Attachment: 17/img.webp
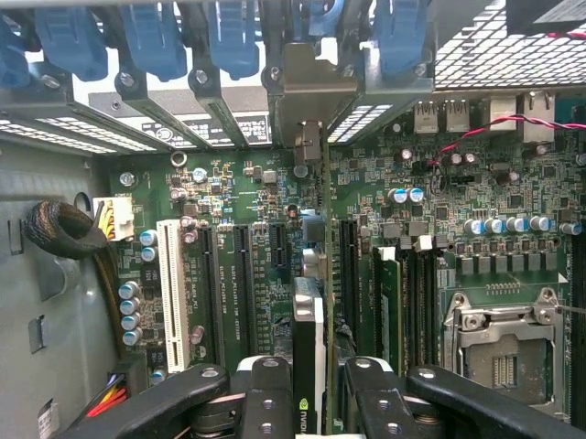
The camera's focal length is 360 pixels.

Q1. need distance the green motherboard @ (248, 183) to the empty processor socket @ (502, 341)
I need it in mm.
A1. 182 millimetres

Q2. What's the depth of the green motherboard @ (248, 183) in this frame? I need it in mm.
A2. 210 millimetres

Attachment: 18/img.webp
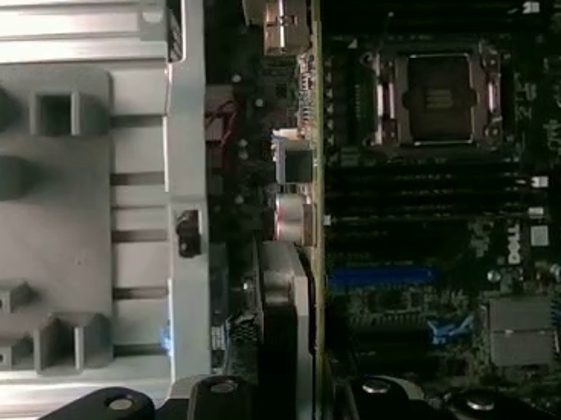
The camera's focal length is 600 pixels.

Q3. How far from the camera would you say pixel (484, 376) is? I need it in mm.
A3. 421 millimetres

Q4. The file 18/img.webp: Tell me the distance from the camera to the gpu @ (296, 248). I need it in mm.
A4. 157 millimetres

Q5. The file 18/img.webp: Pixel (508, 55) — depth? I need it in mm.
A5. 404 millimetres

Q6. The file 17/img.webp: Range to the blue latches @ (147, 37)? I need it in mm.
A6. 84 millimetres

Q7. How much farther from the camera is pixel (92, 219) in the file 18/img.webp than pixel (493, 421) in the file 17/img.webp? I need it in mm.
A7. 331 millimetres

